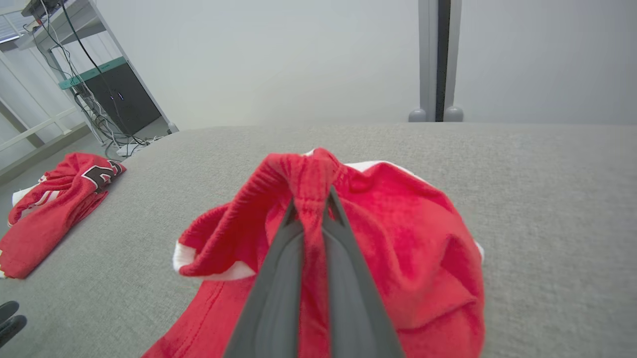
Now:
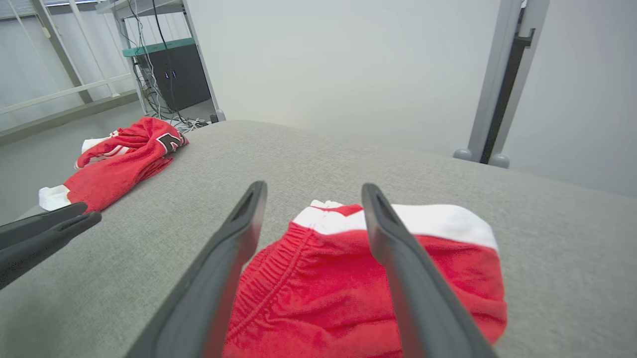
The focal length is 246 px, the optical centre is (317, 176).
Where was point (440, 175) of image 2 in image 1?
[379, 146]
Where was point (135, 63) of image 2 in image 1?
[76, 94]
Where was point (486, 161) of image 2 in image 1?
[441, 116]
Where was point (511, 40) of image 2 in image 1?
out of view
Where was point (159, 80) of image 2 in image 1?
[105, 106]
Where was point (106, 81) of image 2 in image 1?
[52, 119]
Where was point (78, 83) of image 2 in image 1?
[23, 128]
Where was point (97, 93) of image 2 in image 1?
[47, 134]
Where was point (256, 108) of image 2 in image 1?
[206, 113]
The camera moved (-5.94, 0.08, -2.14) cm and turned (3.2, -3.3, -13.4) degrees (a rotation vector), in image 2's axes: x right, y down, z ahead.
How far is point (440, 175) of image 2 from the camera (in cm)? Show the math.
Same point in image 1: (379, 146)
Lens distortion: small
With the camera's turn undone = (379, 146) rotated by (-3.2, 3.3, 13.4) degrees = (398, 176)
Shift in x = 398 - 440 = -42 px
Pixels from centre = 398 - 317 = 81 px
Depth = (focal length * move right - pixels from centre * move ahead) / shift = (246 * (-5.94) - 81 * (-2.14)) / (-42) = (-1461.24 - (-173.34)) / (-42) = -1287.9 / (-42) = 30.7 cm
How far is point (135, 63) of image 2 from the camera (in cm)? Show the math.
Same point in image 1: (76, 94)
Lens distortion: too large to triangulate
Depth by eye ≈ 158.4 cm
